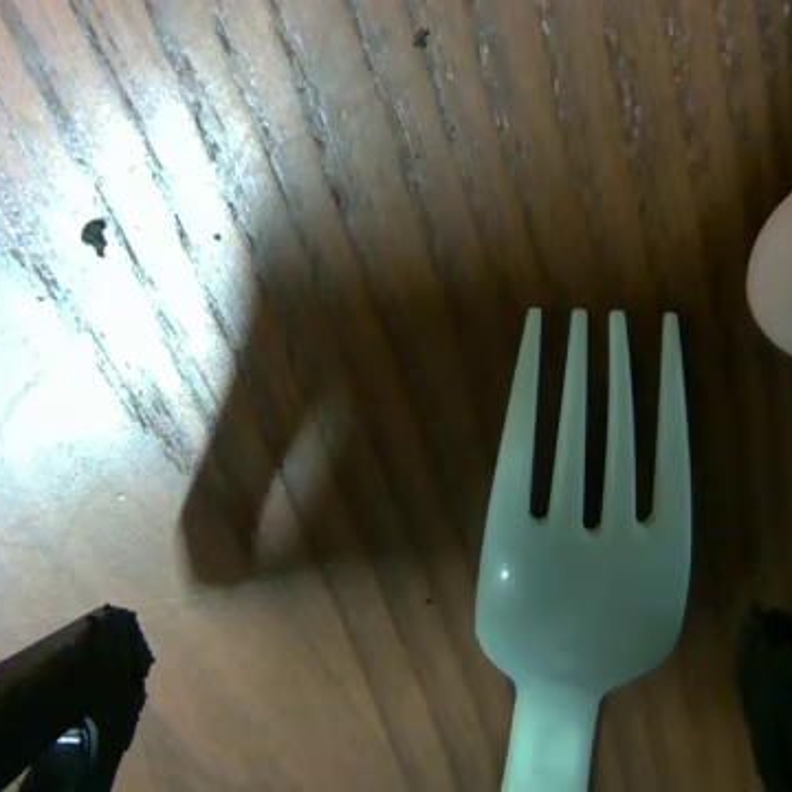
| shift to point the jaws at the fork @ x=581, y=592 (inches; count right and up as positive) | [0.7, 0.5] |
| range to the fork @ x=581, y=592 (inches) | 3.4 |
